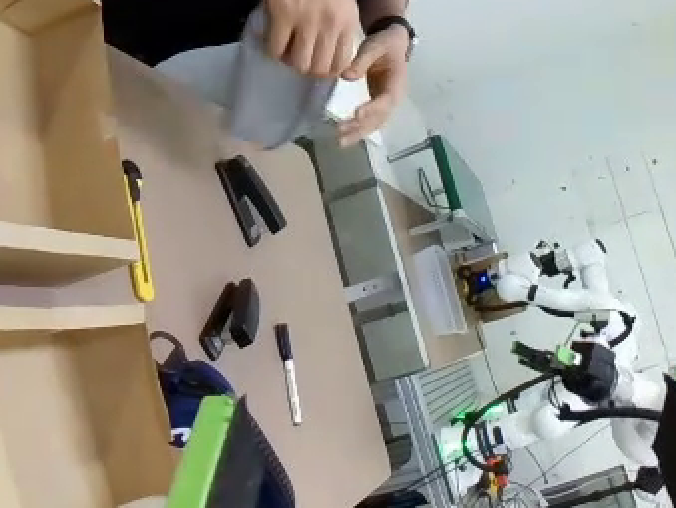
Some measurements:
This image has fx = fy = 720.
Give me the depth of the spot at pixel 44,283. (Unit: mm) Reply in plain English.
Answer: 574 millimeters, roughly.
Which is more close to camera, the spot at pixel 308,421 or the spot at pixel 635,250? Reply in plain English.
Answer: Closer: the spot at pixel 308,421
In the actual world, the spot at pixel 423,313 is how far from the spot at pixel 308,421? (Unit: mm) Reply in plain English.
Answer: Straight line: 1058 millimeters.
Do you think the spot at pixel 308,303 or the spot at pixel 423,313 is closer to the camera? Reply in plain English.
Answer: The spot at pixel 308,303 is nearer.
